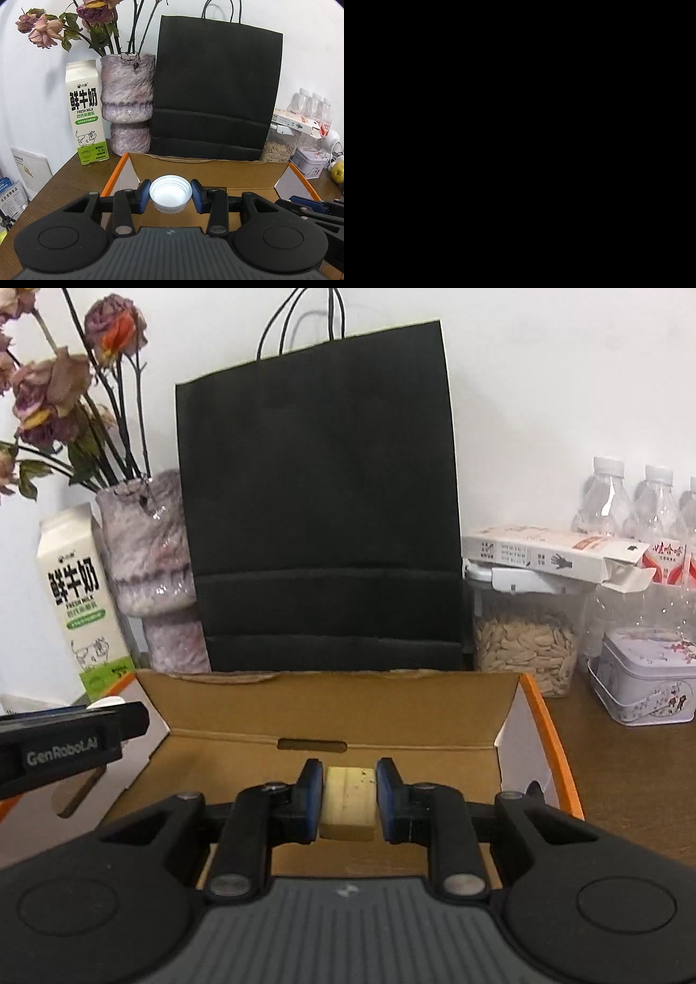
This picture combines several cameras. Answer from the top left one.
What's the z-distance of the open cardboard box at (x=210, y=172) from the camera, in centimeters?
28.0 centimeters
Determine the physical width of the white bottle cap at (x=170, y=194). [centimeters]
3.5 centimeters
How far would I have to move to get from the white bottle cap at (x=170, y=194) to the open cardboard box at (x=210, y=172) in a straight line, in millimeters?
169 millimeters
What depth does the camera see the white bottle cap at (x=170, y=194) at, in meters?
0.127 meters
